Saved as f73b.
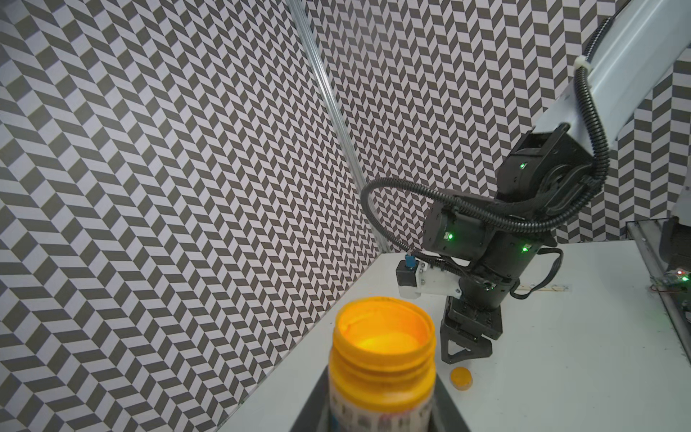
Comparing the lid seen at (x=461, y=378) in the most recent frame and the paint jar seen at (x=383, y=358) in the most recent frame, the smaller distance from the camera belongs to the paint jar.
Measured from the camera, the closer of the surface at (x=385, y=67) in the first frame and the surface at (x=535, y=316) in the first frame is the surface at (x=535, y=316) in the first frame.
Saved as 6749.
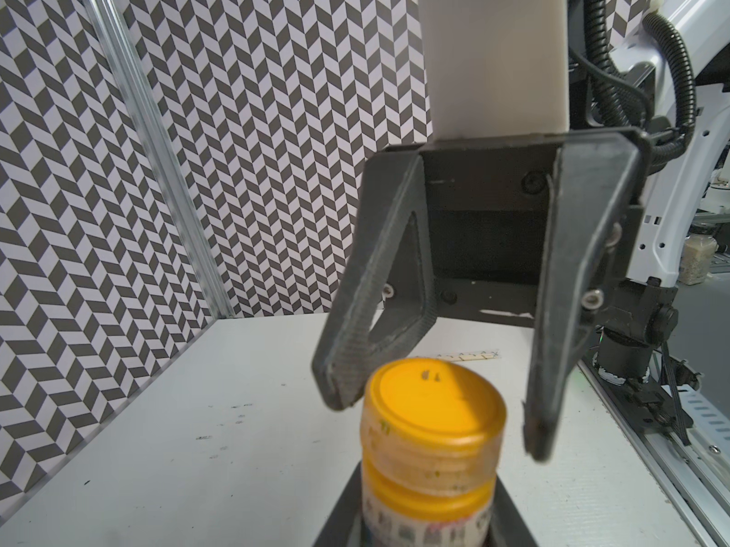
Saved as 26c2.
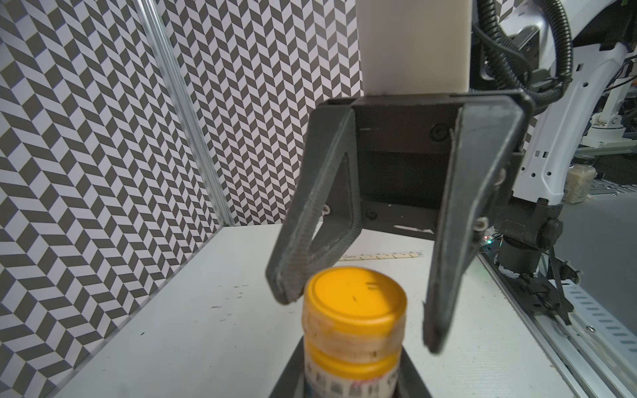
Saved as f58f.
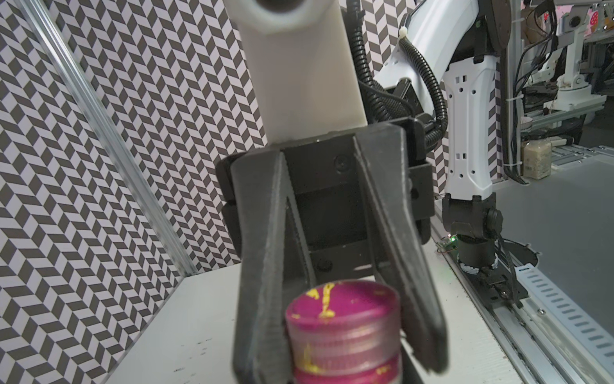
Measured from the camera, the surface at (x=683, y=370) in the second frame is three hundred sixty-one millimetres away.
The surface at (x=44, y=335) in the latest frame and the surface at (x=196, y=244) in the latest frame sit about three hundred seventy-one millimetres from each other.
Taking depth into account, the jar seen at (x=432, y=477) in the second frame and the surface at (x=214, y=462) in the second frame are four hundred twenty-four millimetres apart.
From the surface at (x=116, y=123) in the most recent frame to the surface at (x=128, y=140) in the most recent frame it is forty-five millimetres.
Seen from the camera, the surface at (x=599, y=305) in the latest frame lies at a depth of three hundred twenty millimetres.
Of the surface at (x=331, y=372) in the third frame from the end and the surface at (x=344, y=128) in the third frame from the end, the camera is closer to the surface at (x=331, y=372) in the third frame from the end.
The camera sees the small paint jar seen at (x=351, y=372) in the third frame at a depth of sixty-three millimetres.
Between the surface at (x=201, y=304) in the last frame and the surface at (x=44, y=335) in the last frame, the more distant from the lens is the surface at (x=201, y=304) in the last frame.
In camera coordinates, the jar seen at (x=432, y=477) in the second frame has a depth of sixty-one millimetres.
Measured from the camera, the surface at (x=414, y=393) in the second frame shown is seventy-two millimetres away.
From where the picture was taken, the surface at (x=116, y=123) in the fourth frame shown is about seven hundred thirty-seven millimetres away.
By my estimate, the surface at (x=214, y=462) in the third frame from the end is three hundred ninety-one millimetres from the camera.
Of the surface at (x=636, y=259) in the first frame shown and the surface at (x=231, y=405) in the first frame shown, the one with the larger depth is the surface at (x=231, y=405) in the first frame shown.
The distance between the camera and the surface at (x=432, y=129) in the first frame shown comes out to six hundred eighty-four millimetres.
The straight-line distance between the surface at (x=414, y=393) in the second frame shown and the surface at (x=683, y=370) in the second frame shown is five hundred twenty-nine millimetres.
